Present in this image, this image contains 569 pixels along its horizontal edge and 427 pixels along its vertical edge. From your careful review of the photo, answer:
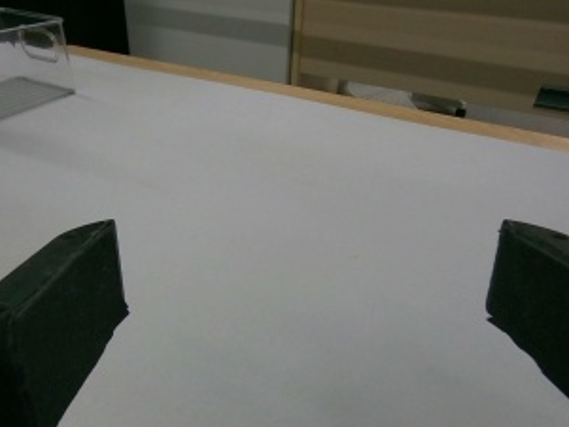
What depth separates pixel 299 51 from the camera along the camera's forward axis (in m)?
1.51

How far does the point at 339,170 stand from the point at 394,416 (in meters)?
0.19

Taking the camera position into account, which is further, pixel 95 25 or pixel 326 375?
pixel 95 25

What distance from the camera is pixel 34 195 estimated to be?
26.9 cm

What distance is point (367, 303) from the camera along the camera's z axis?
0.690ft

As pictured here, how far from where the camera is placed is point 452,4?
4.050ft

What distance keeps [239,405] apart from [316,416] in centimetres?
3.1

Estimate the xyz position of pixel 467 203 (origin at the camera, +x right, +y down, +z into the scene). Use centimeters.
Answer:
(12.8, -0.7, 29.2)

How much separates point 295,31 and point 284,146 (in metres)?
1.27

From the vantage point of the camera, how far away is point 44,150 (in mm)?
322

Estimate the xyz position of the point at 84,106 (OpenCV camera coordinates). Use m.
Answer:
(-0.199, -0.106, 0.398)

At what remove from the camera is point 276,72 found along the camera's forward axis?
1542 mm

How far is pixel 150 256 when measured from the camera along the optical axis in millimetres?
229

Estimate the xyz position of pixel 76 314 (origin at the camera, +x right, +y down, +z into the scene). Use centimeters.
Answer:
(-3.8, 1.8, 7.2)

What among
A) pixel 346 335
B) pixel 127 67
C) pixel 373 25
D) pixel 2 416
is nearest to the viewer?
pixel 2 416

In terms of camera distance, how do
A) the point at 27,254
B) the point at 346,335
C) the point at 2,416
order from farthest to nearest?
the point at 27,254, the point at 346,335, the point at 2,416

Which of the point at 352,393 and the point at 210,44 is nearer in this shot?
the point at 352,393

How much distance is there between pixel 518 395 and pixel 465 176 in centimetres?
18.8

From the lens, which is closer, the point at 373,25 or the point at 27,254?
the point at 27,254

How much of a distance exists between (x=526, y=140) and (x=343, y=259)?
0.30 metres

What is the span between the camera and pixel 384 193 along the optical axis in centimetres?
29.7

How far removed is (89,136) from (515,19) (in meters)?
1.28

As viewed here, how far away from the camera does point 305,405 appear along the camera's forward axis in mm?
164
